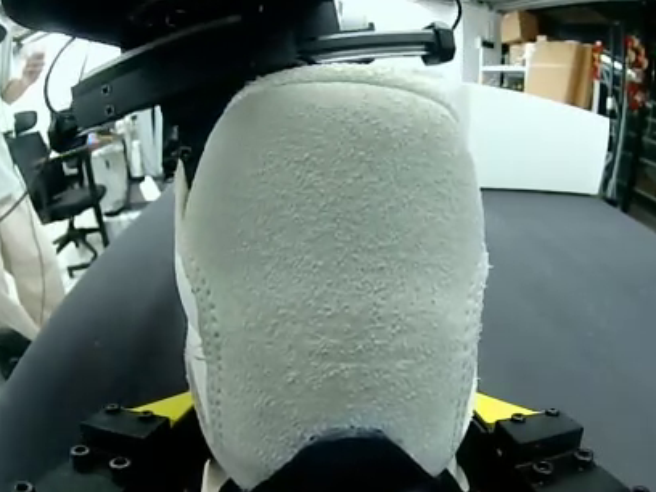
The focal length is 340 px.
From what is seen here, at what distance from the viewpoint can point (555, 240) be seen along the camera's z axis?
0.934ft

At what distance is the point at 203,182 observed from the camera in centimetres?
6.4

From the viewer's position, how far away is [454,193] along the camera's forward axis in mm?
61

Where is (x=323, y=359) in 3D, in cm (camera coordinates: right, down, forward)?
(-0.1, 2.0, 5.8)

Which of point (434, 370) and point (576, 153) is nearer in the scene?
point (434, 370)

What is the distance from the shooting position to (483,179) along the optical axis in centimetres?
42.7

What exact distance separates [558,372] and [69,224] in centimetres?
252.5

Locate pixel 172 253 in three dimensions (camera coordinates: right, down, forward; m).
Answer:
(-0.129, 0.004, 0.263)

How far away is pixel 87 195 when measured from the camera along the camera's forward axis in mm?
1753

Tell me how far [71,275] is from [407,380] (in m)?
2.27

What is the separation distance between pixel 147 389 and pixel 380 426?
0.415ft

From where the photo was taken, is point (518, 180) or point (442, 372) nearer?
point (442, 372)

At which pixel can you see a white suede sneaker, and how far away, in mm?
(333, 264), 58 mm

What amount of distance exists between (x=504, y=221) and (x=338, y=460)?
1.097 ft

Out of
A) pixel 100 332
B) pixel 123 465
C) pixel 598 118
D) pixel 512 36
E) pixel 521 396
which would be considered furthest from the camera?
pixel 512 36

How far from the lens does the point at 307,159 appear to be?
2.31 inches

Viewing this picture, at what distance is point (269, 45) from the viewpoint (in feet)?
0.28

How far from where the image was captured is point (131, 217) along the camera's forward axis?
1649mm
